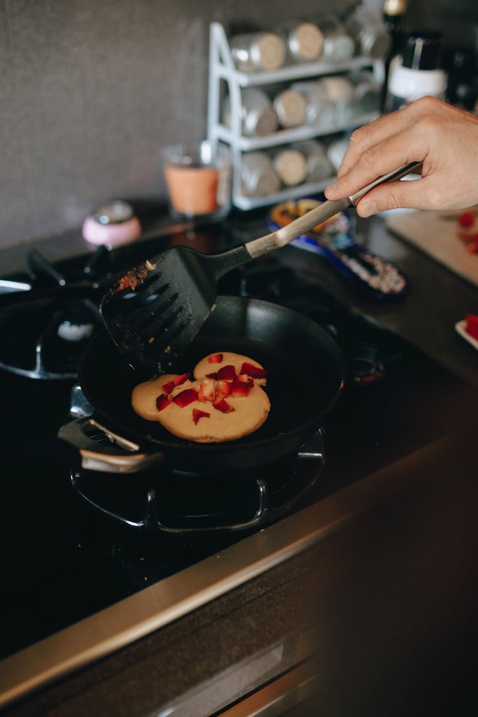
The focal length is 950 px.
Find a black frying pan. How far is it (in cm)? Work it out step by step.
Position in the image: (245, 334)
Endpoints: (92, 403), (344, 367)
Apparent size = √((344 - 92)² + (403 - 367)²) = 255 px
Actual size ≈ 24.7 cm
Depth = focal length · actual size / apparent size = 950 · 24.7 / 255 = 92.0 cm
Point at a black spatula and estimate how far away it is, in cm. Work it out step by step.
Position in the image: (192, 287)
Endpoints: (113, 337), (418, 162)
Apparent size = √((418 - 113)² + (337 - 162)²) = 352 px
Actual size ≈ 33.5 cm
Depth = focal length · actual size / apparent size = 950 · 33.5 / 352 = 90.4 cm
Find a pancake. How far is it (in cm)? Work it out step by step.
Position in the image: (211, 405)
Endpoints: (132, 406), (267, 396)
Apparent size = √((267 - 132)² + (406 - 396)²) = 135 px
Actual size ≈ 12.4 cm
Depth = focal length · actual size / apparent size = 950 · 12.4 / 135 = 87.3 cm
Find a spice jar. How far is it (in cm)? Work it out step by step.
Position in the image: (258, 51)
Endpoints: (231, 51), (286, 51)
Apparent size = 286 - 231 = 55 px
Actual size ≈ 6.8 cm
Depth = focal length · actual size / apparent size = 950 · 6.8 / 55 = 117.5 cm
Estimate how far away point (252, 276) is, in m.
1.099
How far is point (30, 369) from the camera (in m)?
0.970
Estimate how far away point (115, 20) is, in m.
1.116
